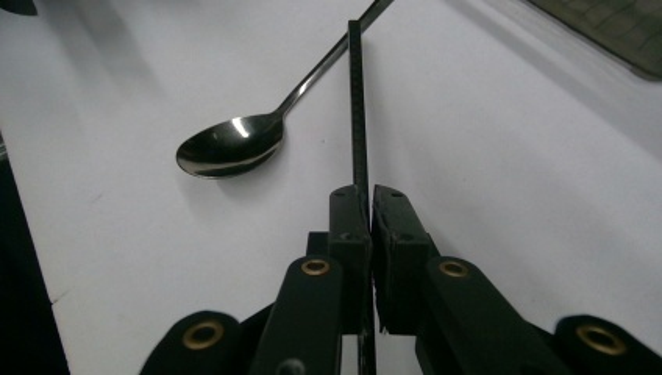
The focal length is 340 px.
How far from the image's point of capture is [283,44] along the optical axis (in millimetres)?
186

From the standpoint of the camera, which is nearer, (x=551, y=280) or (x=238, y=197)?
(x=551, y=280)

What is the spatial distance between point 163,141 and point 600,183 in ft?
0.64

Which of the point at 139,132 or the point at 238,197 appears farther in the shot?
the point at 139,132

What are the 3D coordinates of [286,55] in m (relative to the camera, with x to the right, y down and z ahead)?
(-0.024, -0.071, 0.183)

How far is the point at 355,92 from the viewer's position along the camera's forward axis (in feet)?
0.48

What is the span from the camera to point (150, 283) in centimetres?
13.6

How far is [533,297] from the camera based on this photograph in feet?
0.39

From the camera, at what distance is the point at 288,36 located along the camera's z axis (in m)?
0.19

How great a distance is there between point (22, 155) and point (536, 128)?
249 mm

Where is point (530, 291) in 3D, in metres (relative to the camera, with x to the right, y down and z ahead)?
(0.071, 0.037, 0.121)

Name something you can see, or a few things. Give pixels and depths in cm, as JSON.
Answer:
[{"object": "black chopstick", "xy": [358, 100], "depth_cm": 14.3}]

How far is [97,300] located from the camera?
135 millimetres

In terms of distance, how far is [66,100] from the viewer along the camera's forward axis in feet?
0.61

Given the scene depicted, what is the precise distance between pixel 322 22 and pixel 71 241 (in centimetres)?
16.6

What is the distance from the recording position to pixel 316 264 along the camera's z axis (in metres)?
0.07

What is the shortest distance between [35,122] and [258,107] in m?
0.12
